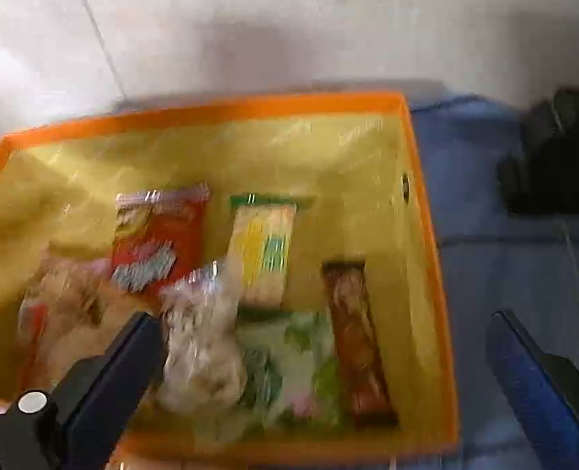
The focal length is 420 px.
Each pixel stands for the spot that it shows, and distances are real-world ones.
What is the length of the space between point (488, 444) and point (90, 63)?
0.471 meters

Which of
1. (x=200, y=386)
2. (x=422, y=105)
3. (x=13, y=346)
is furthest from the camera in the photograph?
(x=422, y=105)

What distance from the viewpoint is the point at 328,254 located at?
1.042 feet

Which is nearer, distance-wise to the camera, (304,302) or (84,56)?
(304,302)

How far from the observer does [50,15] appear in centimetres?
31.5

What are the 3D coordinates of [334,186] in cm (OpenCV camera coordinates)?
(3.5, -3.8, 32.9)

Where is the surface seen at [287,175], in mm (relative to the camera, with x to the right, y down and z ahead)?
(-2, -46, 326)

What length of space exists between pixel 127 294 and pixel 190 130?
13.0 centimetres

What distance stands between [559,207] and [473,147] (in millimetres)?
96

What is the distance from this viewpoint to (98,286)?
0.310 meters

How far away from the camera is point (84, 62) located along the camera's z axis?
36.5 cm

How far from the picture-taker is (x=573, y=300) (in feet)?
0.876

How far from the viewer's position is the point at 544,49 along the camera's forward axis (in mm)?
273

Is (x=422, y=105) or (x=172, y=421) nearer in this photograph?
(x=172, y=421)

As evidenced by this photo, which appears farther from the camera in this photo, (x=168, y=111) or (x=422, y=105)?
(x=422, y=105)

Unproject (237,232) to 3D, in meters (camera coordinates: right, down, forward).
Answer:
(-0.041, -0.002, 0.326)

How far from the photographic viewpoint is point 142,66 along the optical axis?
0.361m

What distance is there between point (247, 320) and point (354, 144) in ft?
0.478

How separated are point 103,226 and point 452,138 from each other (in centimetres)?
32.9

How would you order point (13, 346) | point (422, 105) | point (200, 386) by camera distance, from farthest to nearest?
point (422, 105) > point (13, 346) > point (200, 386)

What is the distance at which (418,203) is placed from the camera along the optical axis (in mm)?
209

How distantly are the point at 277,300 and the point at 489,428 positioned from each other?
0.172 m

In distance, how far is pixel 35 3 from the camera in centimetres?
30.3
